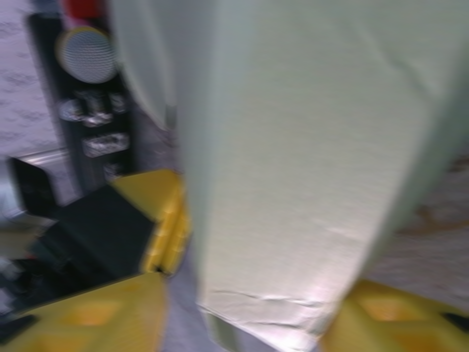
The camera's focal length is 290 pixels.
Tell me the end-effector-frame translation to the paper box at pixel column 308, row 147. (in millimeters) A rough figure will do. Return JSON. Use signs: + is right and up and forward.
{"right_mm": 14, "up_mm": 51, "forward_mm": -12}

